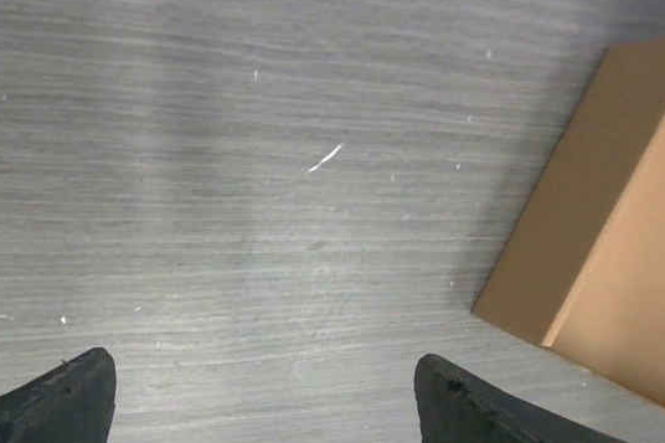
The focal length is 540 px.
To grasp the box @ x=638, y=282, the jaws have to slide right.
